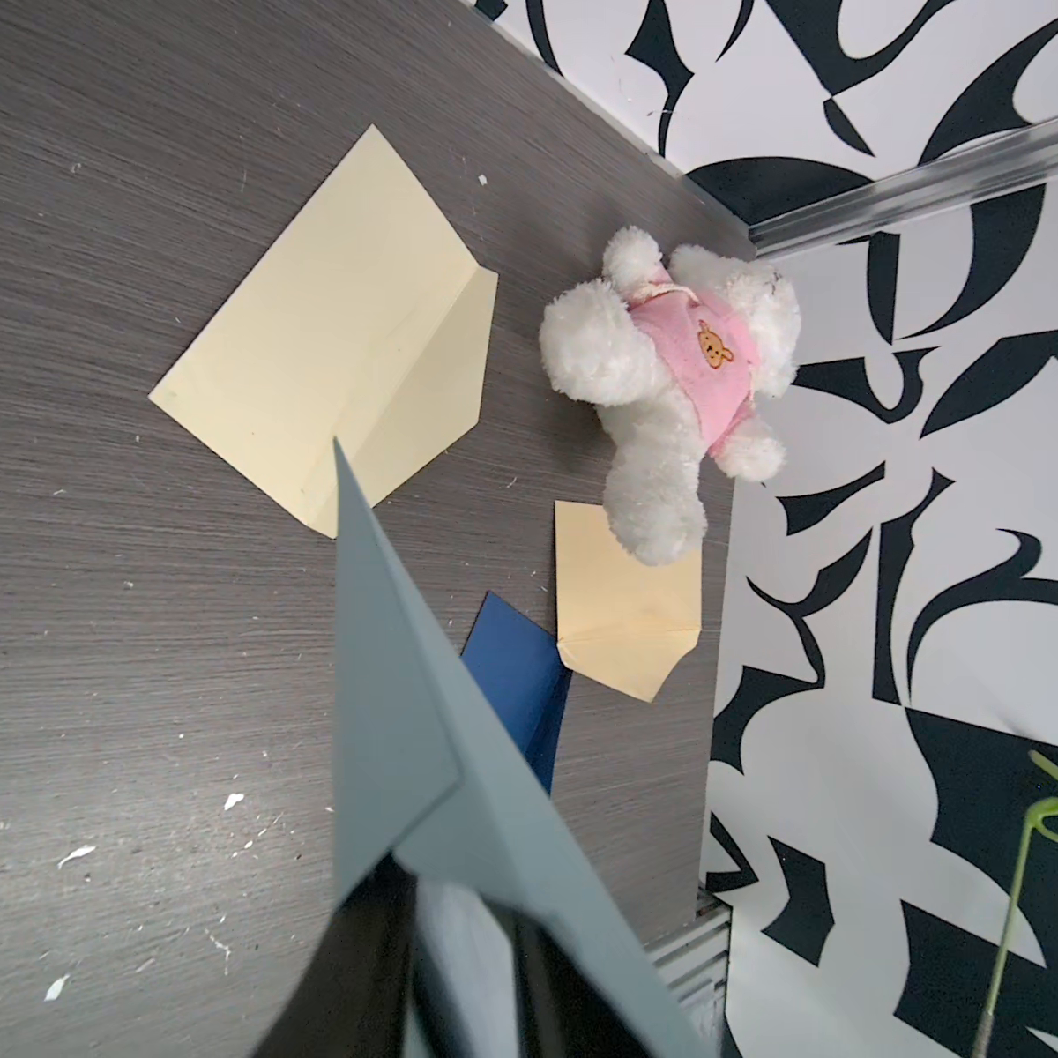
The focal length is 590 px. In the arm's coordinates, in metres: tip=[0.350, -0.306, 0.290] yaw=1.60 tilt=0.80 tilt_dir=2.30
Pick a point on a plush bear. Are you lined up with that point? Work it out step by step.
Plush bear: at (666, 346)
Spot straight below the gripper: (138, 619)
Error right in the picture ≈ 0.346 m
Error up in the picture ≈ 0.169 m
Picture right, in the arm's axes = (cos(yaw), sin(yaw)) = (cos(1.60), sin(1.60)) = (-0.029, 1.000)
Picture up, in the arm's axes = (-sin(yaw), cos(yaw)) = (-1.000, -0.029)
Move = error right × picture right + error up × picture up = 0.346 × (-0.029, 1.000) + 0.169 × (-1.000, -0.029) = (-0.179, 0.341) m
Goal = tip + move = (0.350, -0.306) + (-0.179, 0.341) = (0.171, 0.035) m
Distance to move = √((-0.179)² + 0.341²) = 0.385 m
Lined up (within 0.02 m)? 0.385 ≥ 0.02, so no
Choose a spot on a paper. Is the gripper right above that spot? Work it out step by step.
Paper: at (344, 346)
Spot straight below the gripper: (138, 619)
Error right in the picture ≈ 0.113 m
Error up in the picture ≈ 0.148 m
Picture right, in the arm's axes = (cos(yaw), sin(yaw)) = (cos(1.60), sin(1.60)) = (-0.029, 1.000)
Picture up, in the arm's axes = (-sin(yaw), cos(yaw)) = (-1.000, -0.029)
Move = error right × picture right + error up × picture up = 0.113 × (-0.029, 1.000) + 0.148 × (-1.000, -0.029) = (-0.151, 0.109) m
Goal = tip + move = (0.350, -0.306) + (-0.151, 0.109) = (0.199, -0.197) m
Distance to move = √((-0.151)² + 0.109²) = 0.186 m
Lined up (within 0.02 m)? 0.186 ≥ 0.02, so no
